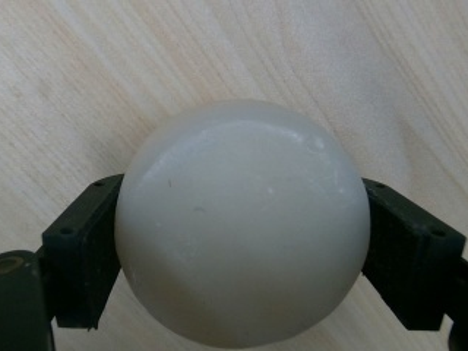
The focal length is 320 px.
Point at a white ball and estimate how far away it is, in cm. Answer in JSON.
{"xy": [243, 220], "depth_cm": 7.2}
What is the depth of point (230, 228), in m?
0.072
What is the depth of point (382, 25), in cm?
10.7
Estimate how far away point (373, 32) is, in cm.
10.7
